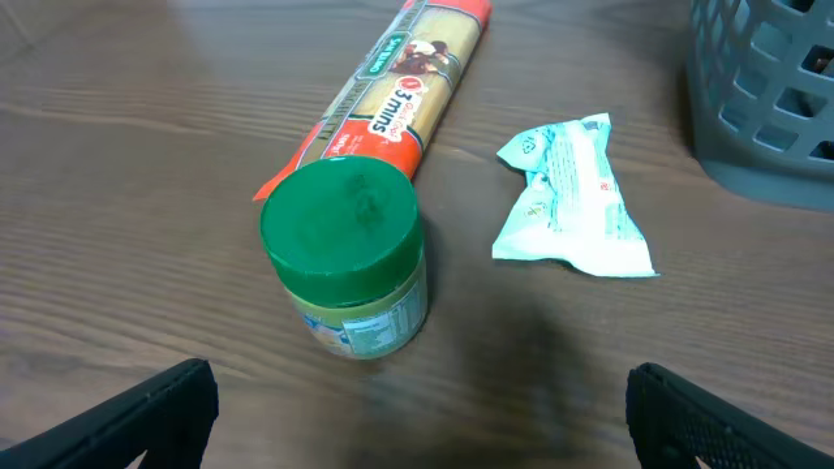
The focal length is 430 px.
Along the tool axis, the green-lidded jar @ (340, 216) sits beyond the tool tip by 3.4 inches.
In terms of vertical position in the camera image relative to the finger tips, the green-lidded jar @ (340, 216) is further up.
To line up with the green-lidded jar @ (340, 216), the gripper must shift left.
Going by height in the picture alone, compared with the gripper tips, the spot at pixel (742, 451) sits lower.
